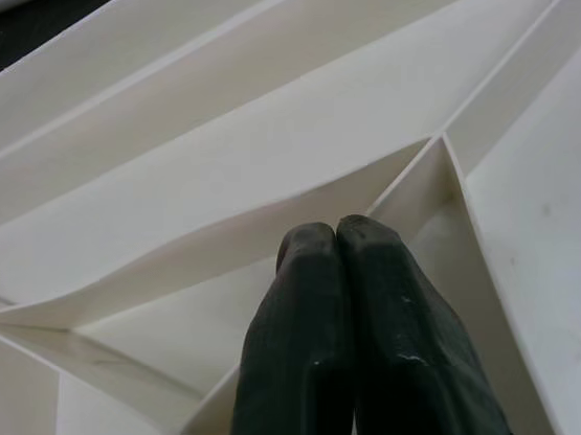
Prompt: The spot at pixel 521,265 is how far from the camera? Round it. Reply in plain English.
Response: It's roughly 11 cm from the lens.

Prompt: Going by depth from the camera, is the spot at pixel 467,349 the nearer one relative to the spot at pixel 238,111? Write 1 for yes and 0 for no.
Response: 1

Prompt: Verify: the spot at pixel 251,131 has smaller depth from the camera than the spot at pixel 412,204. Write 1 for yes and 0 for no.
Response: 0

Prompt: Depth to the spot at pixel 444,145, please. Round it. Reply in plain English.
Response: It's 12 cm away.

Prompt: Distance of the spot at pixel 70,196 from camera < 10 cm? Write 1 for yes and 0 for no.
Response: 0

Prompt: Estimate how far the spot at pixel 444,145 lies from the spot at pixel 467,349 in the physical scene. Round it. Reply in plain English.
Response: About 7 cm.

